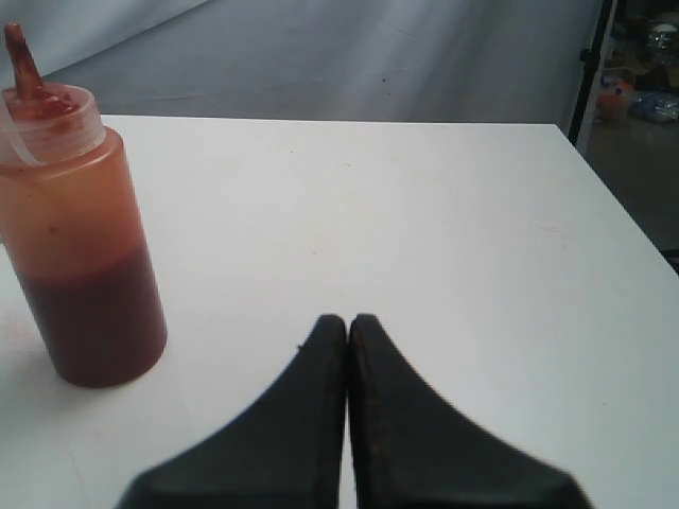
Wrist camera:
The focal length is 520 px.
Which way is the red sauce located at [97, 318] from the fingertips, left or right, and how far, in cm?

left by 14.3

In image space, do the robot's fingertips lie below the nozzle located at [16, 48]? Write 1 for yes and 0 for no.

1

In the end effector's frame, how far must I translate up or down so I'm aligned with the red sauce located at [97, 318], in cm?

down by 8.2

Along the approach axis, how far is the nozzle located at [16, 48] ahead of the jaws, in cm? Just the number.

16.0

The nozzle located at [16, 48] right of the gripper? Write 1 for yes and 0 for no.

0

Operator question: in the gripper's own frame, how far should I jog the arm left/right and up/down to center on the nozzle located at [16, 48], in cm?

left by 15.0 / up by 6.9

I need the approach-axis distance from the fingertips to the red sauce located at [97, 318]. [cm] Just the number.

17.5

